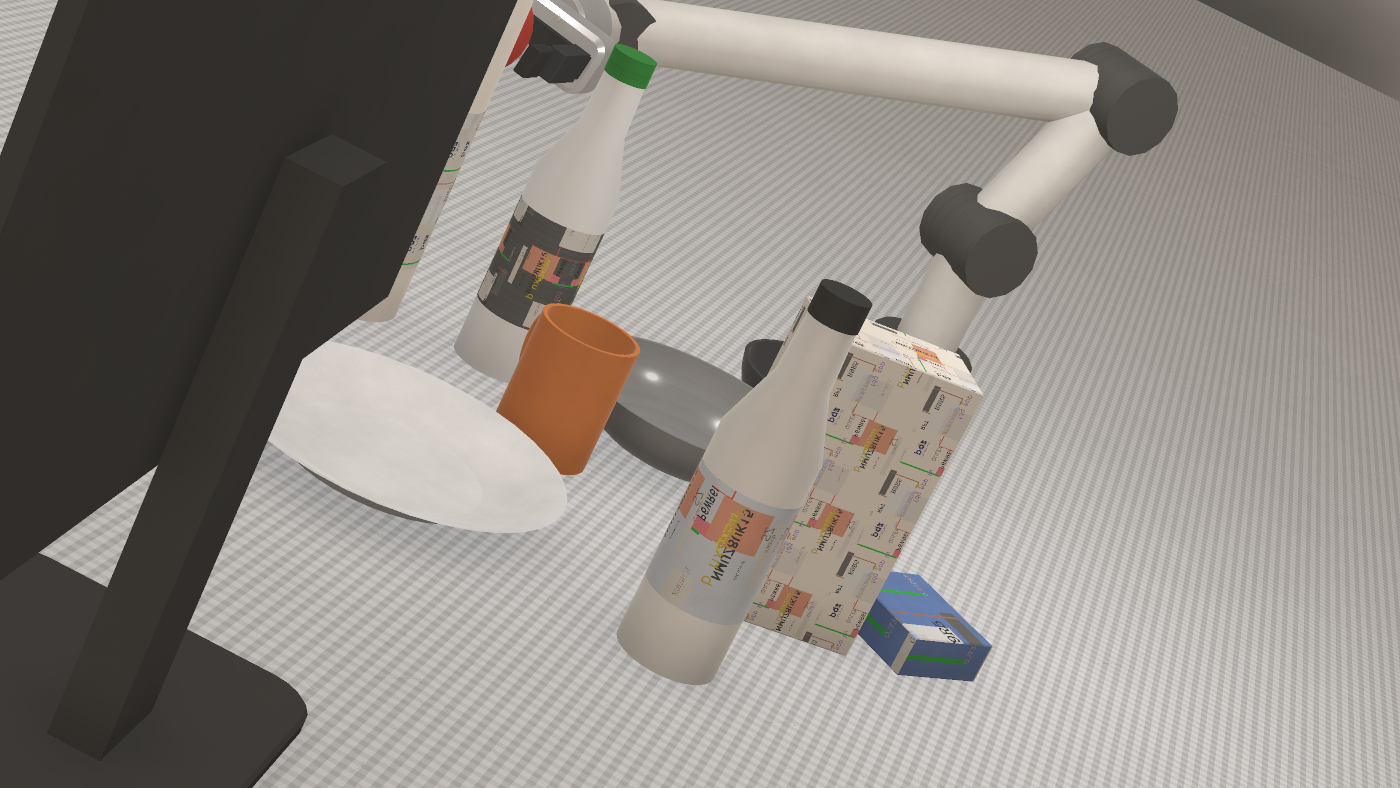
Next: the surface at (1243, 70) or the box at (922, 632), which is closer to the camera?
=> That would be the box at (922, 632).
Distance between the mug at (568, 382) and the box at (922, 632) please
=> Looks like 26 cm.
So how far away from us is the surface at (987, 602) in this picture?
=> It's roughly 170 cm from the lens.
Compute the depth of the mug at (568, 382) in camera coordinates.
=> The mug at (568, 382) sits about 154 cm away.
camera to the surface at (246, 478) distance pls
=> Looks like 105 cm.
